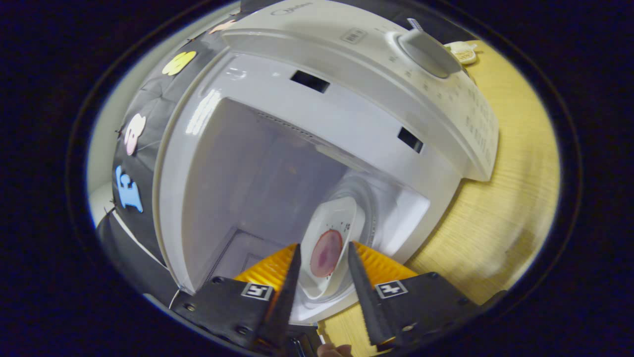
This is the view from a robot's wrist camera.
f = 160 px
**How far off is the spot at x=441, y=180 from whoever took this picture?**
Around 106 mm.

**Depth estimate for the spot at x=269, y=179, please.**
Around 490 mm.

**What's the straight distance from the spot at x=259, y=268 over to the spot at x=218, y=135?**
Around 114 mm.

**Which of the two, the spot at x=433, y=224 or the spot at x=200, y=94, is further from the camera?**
The spot at x=433, y=224.

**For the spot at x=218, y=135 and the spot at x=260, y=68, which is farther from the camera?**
The spot at x=218, y=135.

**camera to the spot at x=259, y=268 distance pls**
Around 85 mm.

